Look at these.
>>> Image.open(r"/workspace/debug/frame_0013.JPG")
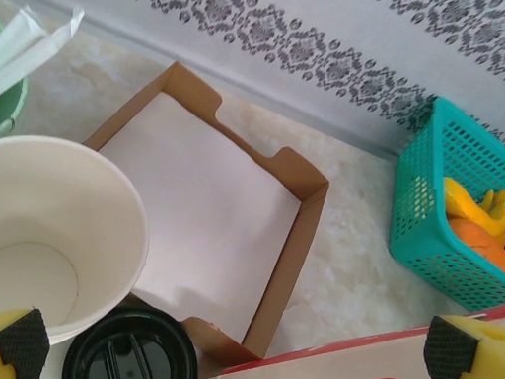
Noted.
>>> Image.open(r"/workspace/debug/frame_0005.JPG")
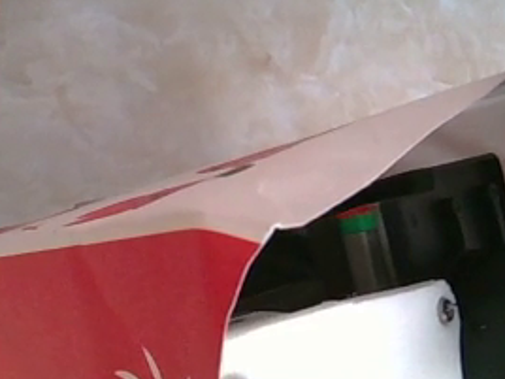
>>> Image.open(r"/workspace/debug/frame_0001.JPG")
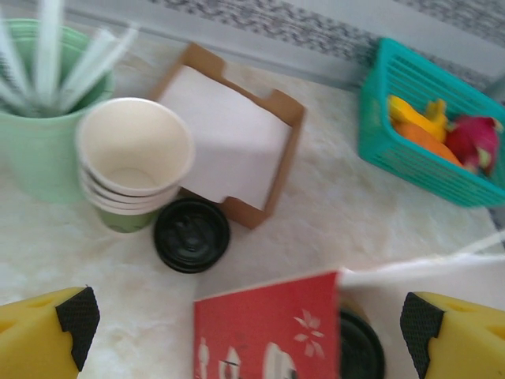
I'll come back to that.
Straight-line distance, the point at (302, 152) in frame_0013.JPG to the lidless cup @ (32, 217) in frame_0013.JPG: 35.9 cm.
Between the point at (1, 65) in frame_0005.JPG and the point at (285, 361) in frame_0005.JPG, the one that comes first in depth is the point at (285, 361) in frame_0005.JPG.
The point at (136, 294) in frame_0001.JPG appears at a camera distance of 34.3 cm.
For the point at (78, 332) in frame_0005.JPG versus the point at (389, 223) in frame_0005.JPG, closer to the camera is the point at (78, 332) in frame_0005.JPG.
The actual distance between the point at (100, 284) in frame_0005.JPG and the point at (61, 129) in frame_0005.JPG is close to 25.3 cm.
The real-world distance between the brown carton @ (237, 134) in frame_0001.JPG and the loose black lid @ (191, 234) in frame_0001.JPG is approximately 17.9 cm.
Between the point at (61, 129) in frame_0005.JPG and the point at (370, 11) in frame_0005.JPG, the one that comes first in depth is the point at (61, 129) in frame_0005.JPG.
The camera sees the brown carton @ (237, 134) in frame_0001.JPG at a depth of 47.5 cm.
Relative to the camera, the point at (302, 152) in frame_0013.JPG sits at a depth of 51.3 cm.
